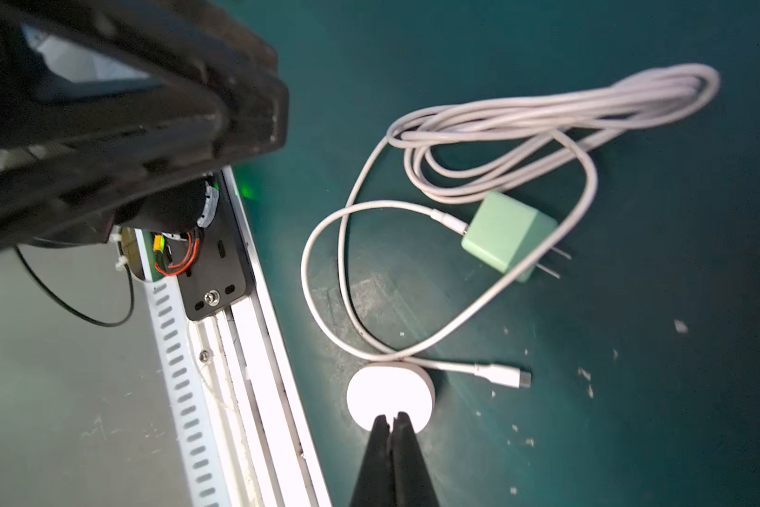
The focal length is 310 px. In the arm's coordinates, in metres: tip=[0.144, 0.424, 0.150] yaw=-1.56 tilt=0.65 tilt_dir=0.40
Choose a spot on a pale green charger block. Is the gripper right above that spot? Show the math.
Pale green charger block: pixel (507, 230)
Spot straight below the gripper: (445, 360)
Gap right in the picture ~ 0.042 m
Gap up in the picture ~ 0.080 m
Picture right, in the arm's axes = (cos(yaw), sin(yaw)) = (cos(-1.56), sin(-1.56)) = (0.011, -1.000)
Picture up, in the arm's axes = (-sin(yaw), cos(yaw)) = (1.000, 0.011)
Move = gap right * picture right + gap up * picture up = 0.042 * (0.011, -1.000) + 0.080 * (1.000, 0.011) = (0.080, -0.041) m
Goal = tip + move = (0.144, 0.424) + (0.080, -0.041) = (0.224, 0.383) m
Length of the move = sqrt(0.080**2 + (-0.041)**2) = 0.090 m
Lined up (within 0.02 m)? 0.090 >= 0.02, so no
